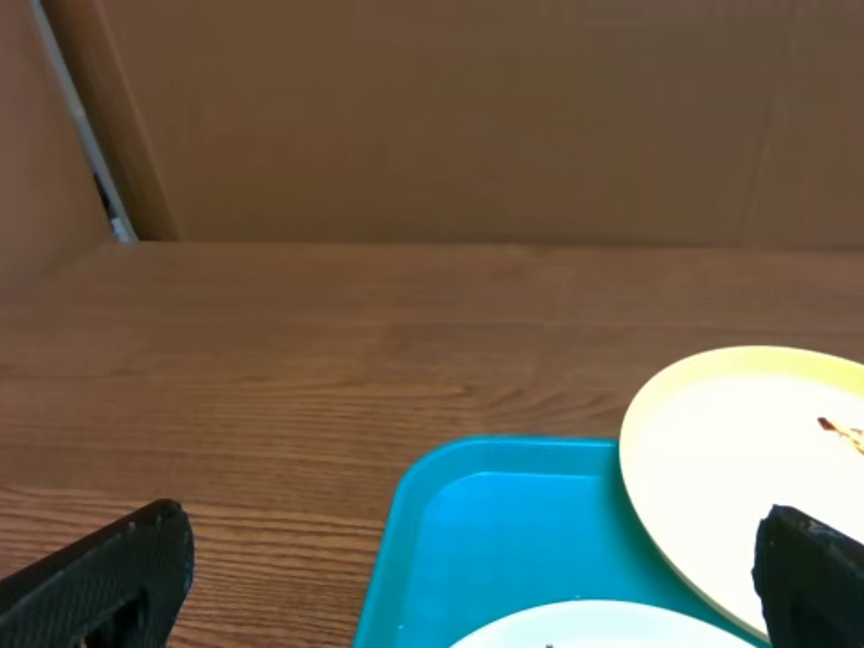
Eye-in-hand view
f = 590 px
fingertip-to-yellow-green plate at (796, 450) distance - 276 millimeters
gripper lateral delta to the tray at (490, 522) - Right 8 millimeters
remaining end effector advance to the tray at (490, 522) - 148 millimeters
